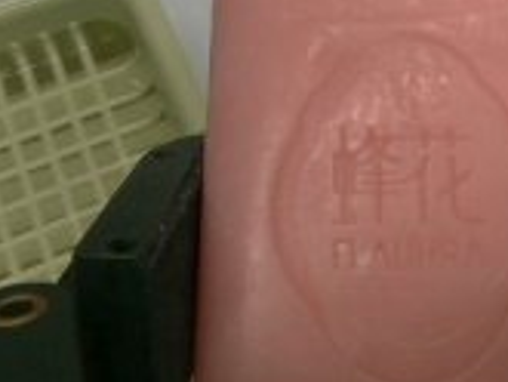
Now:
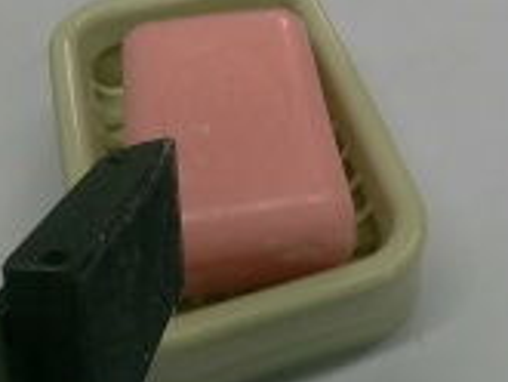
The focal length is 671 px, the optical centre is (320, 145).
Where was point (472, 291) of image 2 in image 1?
hidden
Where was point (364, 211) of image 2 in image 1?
hidden
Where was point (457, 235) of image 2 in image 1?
hidden
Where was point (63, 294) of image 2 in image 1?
on the gripper
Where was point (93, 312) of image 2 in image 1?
on the gripper
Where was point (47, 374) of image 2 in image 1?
on the gripper
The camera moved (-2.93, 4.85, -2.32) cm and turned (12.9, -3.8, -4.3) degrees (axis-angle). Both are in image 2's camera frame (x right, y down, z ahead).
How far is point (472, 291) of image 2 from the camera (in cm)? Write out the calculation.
In image 1: hidden, so can't triangulate
Estimated depth ≈ 18.8 cm
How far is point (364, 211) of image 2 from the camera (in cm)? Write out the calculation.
In image 1: hidden, so can't triangulate
Estimated depth ≈ 17.9 cm
